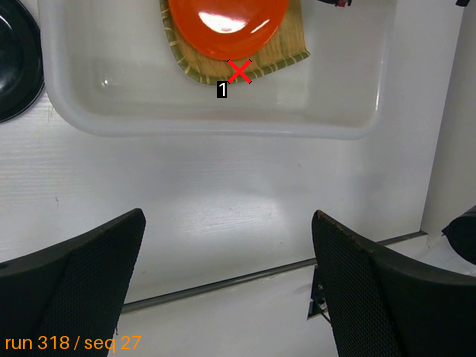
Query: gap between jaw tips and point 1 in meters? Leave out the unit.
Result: 0.296
